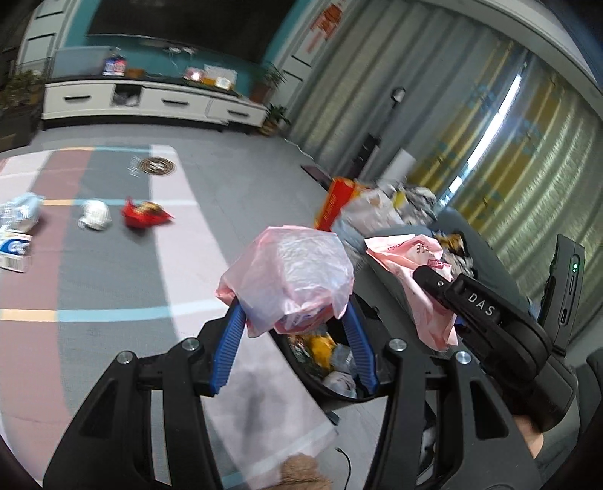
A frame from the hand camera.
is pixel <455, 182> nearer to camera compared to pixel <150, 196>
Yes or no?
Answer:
no
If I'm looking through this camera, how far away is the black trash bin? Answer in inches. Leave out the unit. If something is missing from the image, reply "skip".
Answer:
10.1
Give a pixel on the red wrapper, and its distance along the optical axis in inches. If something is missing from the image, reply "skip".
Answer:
<145, 215>, 10.9 in
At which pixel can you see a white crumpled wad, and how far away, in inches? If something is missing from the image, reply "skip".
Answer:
<94, 215>, 9.2 in
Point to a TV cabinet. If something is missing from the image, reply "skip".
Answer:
<151, 100>
